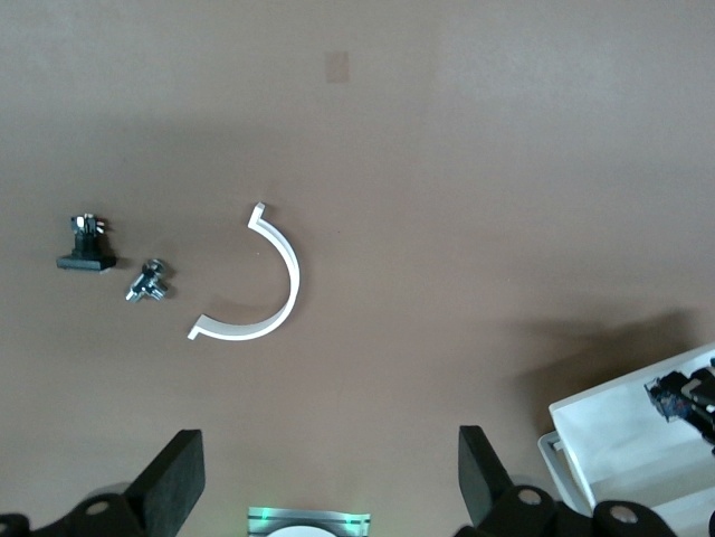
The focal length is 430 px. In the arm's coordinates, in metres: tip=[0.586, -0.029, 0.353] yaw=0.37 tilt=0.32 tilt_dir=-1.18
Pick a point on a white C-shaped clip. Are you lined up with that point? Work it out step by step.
White C-shaped clip: pixel (209, 327)
Where the gripper would land: (349, 203)
Gap right in the image: about -0.179 m
Gap up in the image: about -0.151 m
Image right, in the arm's axes = (cos(yaw), sin(yaw)) = (cos(0.37), sin(0.37)) = (0.932, 0.362)
Image up, in the arm's axes = (-sin(yaw), cos(yaw)) = (-0.362, 0.932)
Move = gap right * image right + gap up * image up = -0.179 * (0.932, 0.362) + (-0.151) * (-0.362, 0.932) = (-0.112, -0.206) m
Goal = tip + move = (0.586, -0.029) + (-0.112, -0.206) = (0.474, -0.235) m
Length of the move = sqrt((-0.112)^2 + (-0.206)^2) = 0.234 m
Lined up (within 0.02 m)? 0.234 >= 0.02, so no
